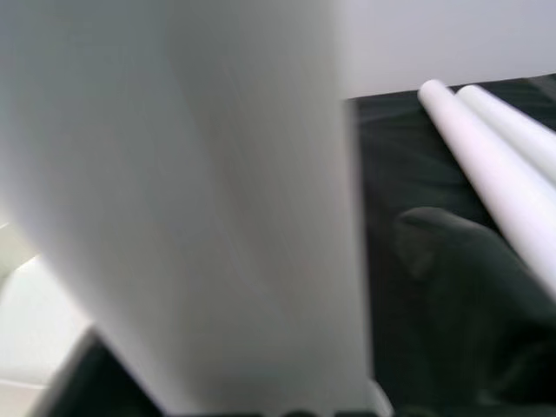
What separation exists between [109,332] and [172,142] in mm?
37

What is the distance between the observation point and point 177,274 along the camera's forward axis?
0.059 metres

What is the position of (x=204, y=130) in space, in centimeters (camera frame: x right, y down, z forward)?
(-1.3, -1.3, 6.1)

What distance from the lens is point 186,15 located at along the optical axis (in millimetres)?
47

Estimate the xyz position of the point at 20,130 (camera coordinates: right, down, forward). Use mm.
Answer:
(-45, -13, 61)

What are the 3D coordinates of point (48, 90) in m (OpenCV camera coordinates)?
(-0.040, -0.019, 0.060)

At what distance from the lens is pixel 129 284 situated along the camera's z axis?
0.198 ft

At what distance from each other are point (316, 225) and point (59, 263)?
0.171 feet

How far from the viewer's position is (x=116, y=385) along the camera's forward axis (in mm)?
63

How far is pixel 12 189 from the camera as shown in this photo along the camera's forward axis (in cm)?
6.1

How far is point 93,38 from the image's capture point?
58mm

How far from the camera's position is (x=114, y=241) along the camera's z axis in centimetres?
6.0

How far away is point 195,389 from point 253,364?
0.046 feet

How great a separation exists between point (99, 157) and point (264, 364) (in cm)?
4.9

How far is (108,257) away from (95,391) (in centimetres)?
2.3

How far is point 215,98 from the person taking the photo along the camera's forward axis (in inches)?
2.15

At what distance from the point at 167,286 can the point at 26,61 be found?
0.040 meters

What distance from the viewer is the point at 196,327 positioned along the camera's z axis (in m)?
0.062
